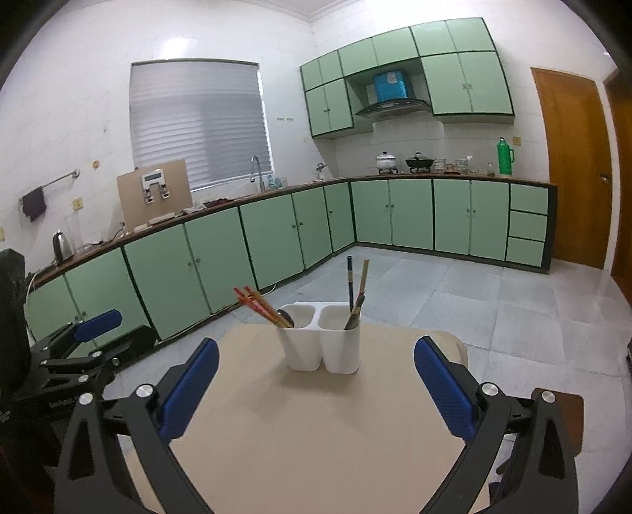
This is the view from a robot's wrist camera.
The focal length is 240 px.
1. Which has the lower depth value, the surface at (x=442, y=301) or the surface at (x=391, y=110)?
the surface at (x=442, y=301)
2. Less than 300 cm between the lens and the surface at (x=274, y=165)? Write 1 for yes and 0 for no.
1
3. is the surface at (x=311, y=187) further away than 520 cm from cam
Write 1 for yes and 0 for no.
0
4. How far from the surface at (x=442, y=301) is the surface at (x=391, y=110)?
roughly 187 cm
5. I want to know how far the surface at (x=269, y=274) is from the camera.
roughly 190 cm
